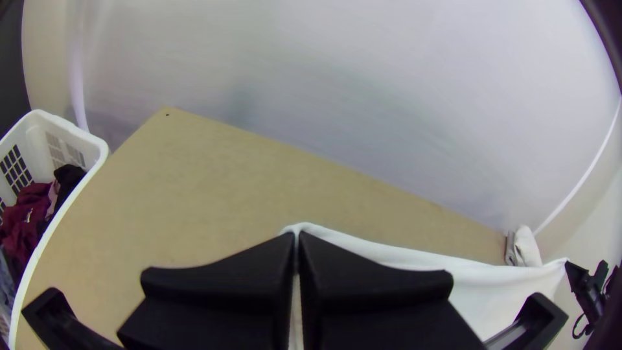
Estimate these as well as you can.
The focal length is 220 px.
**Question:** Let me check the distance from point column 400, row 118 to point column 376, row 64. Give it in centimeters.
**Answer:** 12.6 centimeters

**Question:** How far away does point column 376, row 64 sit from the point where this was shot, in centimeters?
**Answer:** 35.1 centimeters

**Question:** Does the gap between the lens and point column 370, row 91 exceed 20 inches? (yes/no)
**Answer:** no

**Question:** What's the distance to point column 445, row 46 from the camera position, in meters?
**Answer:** 0.288 meters

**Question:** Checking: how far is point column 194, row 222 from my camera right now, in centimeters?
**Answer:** 23.9 centimeters

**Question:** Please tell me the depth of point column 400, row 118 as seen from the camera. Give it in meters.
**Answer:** 0.414 meters

